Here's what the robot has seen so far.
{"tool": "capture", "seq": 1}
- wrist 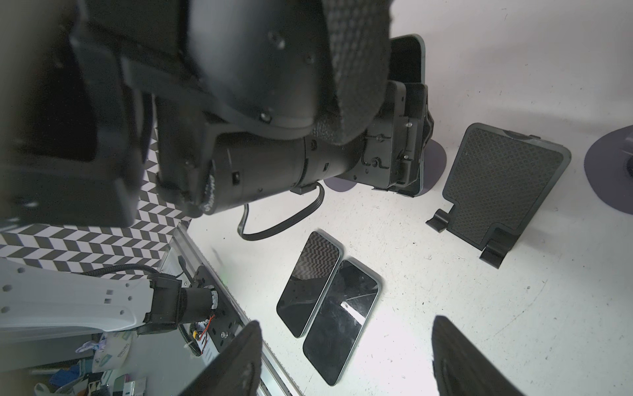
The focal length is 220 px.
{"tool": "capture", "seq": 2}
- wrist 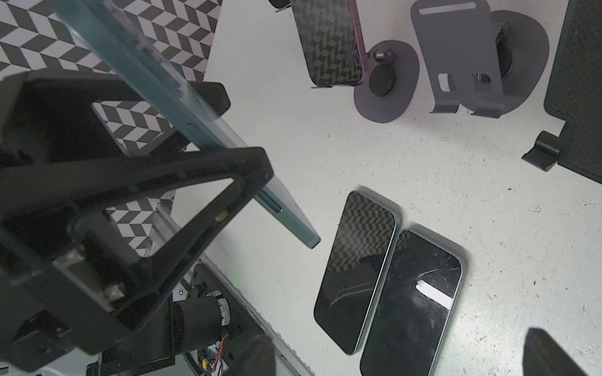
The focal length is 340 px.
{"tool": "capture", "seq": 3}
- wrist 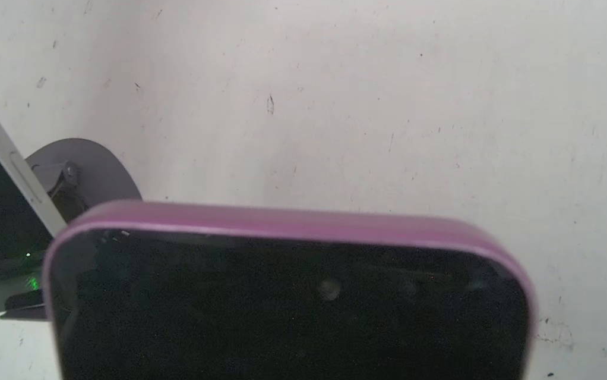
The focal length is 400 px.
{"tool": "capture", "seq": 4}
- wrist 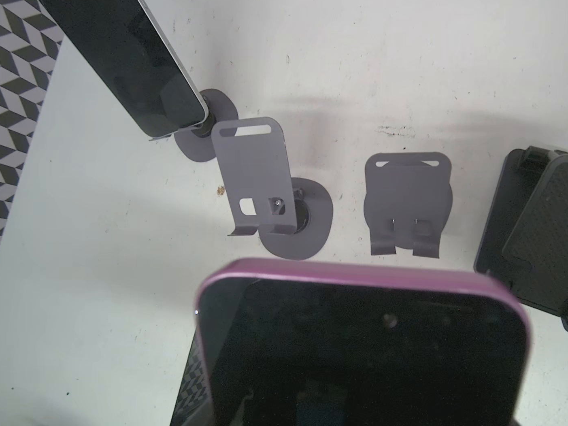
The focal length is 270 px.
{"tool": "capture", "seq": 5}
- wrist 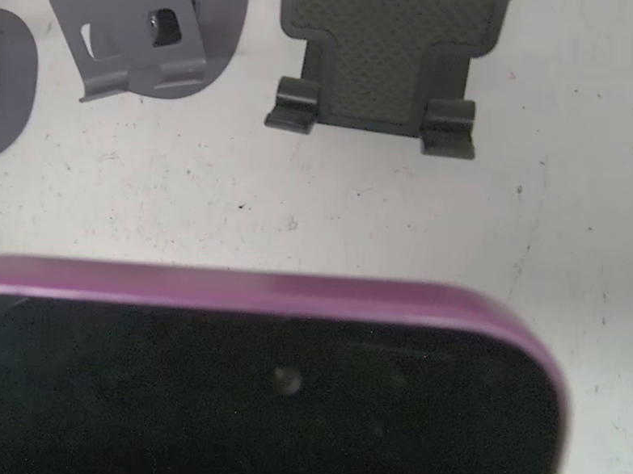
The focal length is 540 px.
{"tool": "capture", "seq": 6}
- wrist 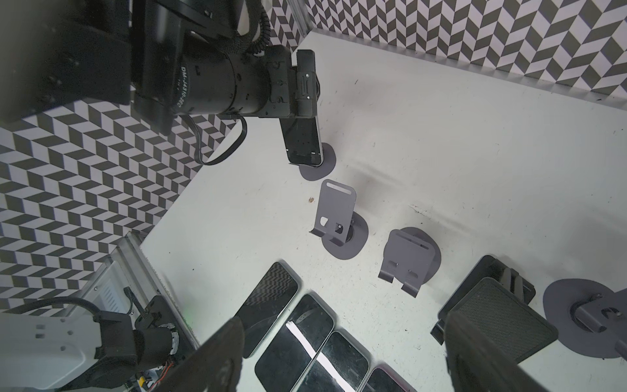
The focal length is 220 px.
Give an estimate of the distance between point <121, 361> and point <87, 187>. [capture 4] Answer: 0.218 m.
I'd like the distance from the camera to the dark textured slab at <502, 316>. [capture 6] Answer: 0.214 m.
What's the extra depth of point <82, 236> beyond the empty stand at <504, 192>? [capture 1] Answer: 0.344 m.
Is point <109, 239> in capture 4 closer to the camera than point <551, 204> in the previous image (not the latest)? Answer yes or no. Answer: No.
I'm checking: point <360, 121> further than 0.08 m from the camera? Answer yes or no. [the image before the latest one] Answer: Yes.
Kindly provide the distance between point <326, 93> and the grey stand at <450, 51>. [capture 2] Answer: 0.208 m.
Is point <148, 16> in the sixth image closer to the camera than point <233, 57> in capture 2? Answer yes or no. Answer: Yes.
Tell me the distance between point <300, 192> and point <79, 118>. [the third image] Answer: 0.129 m.
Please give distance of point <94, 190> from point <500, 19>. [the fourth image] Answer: 0.514 m.
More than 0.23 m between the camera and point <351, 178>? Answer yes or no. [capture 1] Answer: No.
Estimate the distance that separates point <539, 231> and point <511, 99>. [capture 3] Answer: 0.064 m.
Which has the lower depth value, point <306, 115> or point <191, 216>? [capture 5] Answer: Point <306, 115>.
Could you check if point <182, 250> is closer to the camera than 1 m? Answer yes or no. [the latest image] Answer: Yes.
